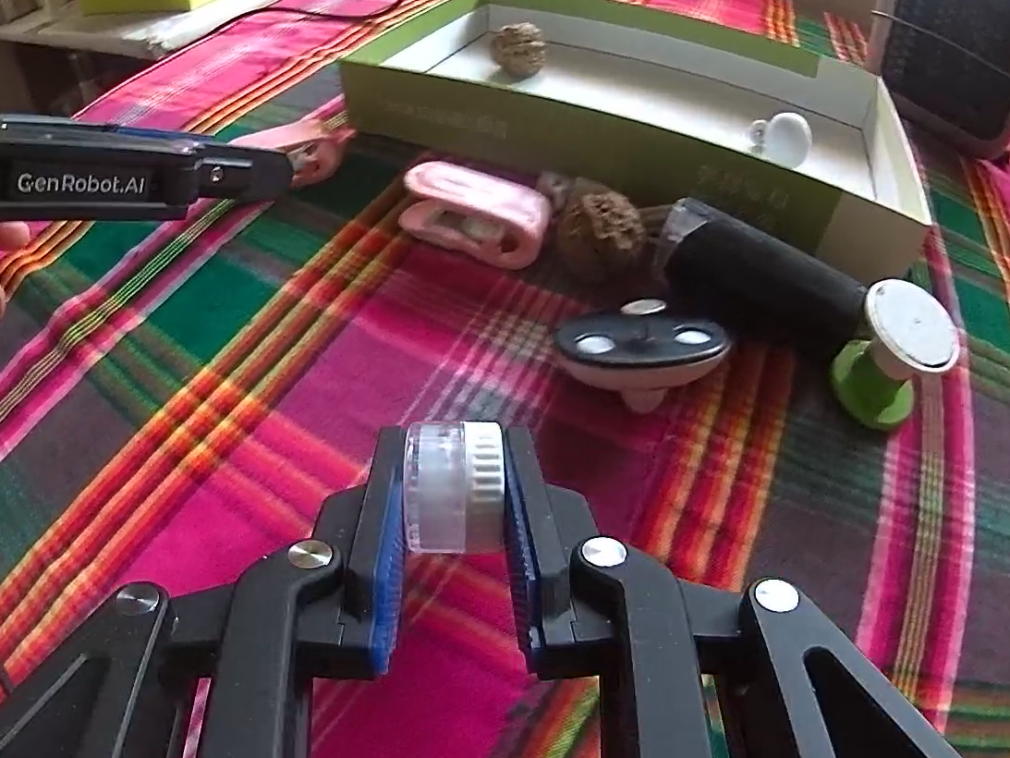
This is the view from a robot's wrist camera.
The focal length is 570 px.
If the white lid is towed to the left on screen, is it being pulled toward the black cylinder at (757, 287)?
No.

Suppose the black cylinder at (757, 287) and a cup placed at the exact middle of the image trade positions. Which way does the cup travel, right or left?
Right.

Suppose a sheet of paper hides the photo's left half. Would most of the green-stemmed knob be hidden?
No.

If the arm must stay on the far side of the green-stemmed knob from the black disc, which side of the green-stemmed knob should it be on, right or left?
Right.

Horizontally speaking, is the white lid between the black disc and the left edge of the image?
Yes.

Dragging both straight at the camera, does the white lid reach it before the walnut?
Yes.

